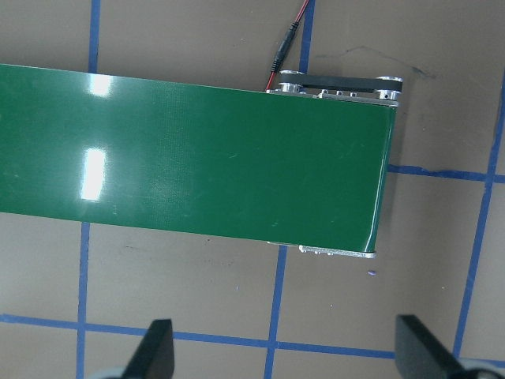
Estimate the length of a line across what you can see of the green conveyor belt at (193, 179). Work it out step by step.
True size ≈ 14.7 cm
Opposite edges: (190, 232), (200, 86)
Size in pixels = √((200 - 190)² + (232 - 86)²) = 146 px
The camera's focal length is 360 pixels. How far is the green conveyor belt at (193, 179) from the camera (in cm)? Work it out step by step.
Depth = focal length × true size / size in pixels = 360 × 14.7 / 146 = 36.2 cm
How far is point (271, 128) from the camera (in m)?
0.362
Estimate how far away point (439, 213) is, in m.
0.446
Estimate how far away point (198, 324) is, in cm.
46.7
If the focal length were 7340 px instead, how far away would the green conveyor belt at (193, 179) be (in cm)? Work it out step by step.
Depth = focal length × true size / size in pixels = 7340 × 14.7 / 146 = 739.0 cm
